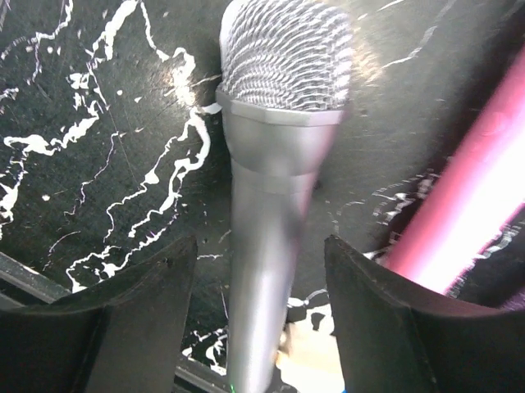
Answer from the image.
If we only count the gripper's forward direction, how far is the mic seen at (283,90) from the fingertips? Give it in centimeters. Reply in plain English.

Looking down the gripper's axis, the fingertips are behind the mic seen at (283,90) by 1.2 centimeters.

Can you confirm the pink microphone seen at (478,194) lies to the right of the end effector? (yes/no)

yes

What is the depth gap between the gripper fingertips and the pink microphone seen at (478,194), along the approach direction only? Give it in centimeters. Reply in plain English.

The pink microphone seen at (478,194) lies ahead of the gripper tips, along the gripper axis, by 1.0 centimeters.

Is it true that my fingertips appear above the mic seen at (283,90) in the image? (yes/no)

No.

